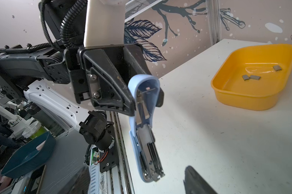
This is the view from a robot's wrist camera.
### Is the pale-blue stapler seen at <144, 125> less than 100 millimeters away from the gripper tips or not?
Yes

